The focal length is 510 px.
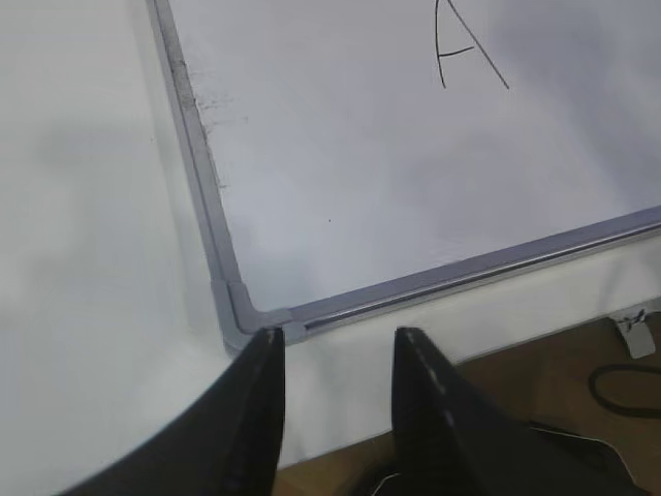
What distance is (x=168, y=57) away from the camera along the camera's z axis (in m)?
0.41

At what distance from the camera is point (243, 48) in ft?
1.38

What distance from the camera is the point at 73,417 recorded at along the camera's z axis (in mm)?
285

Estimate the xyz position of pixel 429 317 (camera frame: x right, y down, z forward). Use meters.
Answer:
(0.063, 0.055, 0.324)

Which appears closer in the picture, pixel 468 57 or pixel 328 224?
pixel 328 224

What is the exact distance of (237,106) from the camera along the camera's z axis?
0.39m

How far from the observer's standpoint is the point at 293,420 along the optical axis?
29.1 cm

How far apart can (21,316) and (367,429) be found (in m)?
0.22

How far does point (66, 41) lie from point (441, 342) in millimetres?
374

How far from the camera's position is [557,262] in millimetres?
352

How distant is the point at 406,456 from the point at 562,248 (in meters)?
0.29

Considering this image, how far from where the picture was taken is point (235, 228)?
343mm

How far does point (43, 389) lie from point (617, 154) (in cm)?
42.1

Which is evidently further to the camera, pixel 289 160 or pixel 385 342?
pixel 289 160

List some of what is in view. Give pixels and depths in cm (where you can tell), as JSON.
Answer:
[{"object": "blackboard", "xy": [413, 293], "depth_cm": 32.9}, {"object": "black cable", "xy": [594, 392]}]

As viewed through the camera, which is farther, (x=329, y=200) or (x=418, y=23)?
(x=418, y=23)

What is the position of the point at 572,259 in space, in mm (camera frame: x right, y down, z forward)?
(168, 20, 354)

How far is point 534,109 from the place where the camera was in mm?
407
